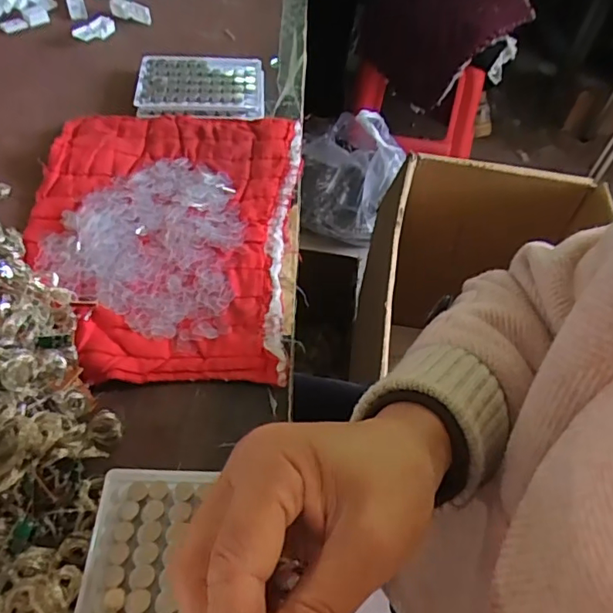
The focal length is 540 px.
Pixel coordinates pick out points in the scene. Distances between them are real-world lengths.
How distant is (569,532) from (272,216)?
1.130 feet

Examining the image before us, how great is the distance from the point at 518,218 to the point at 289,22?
19.63 inches

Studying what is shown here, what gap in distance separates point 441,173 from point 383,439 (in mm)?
745

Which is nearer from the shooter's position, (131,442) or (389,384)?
(389,384)

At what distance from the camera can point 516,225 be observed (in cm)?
93.4

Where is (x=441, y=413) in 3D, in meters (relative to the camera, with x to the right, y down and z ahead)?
(0.062, 0.049, 0.248)

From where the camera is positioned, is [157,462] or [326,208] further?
[326,208]

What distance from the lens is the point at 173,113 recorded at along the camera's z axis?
552mm

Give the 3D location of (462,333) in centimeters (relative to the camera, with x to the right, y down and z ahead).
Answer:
(9.0, 1.5, 31.2)

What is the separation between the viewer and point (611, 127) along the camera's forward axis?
159.7 centimetres

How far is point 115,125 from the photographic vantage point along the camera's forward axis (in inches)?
21.12

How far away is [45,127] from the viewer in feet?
1.77

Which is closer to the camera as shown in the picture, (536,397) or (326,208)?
(536,397)

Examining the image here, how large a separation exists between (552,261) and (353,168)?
1.19m

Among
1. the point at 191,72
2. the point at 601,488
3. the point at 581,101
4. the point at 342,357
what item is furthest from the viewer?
the point at 581,101

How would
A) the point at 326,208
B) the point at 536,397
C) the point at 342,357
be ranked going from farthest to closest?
the point at 326,208 > the point at 342,357 > the point at 536,397

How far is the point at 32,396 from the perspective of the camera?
1.006 ft

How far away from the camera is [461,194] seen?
884 mm

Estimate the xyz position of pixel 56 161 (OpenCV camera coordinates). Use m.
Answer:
(-0.226, -0.131, 0.487)

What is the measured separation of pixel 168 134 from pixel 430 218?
0.50 meters

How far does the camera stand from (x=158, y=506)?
31.2 cm

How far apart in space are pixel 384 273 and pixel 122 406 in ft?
2.01

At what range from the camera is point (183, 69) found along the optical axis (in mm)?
591
